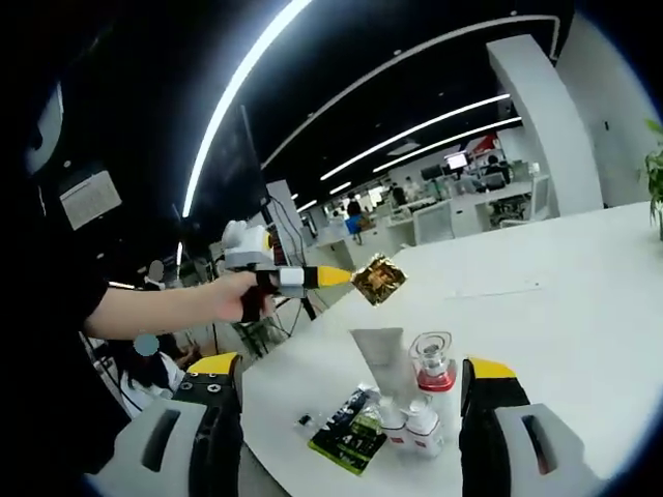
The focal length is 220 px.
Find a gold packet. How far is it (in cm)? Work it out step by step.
Pixel: (380, 279)
Endpoints: (362, 293), (393, 264)
Span in the image = sqrt((393 - 362)^2 + (293 - 264)^2) = 42 px
Physical span: about 5.9 cm
Distance = focal length * physical span / span in the image = 220 * 5.9 / 42 = 30.9 cm
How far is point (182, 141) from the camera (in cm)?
193.4
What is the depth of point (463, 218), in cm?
205.5
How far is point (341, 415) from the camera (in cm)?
30.3
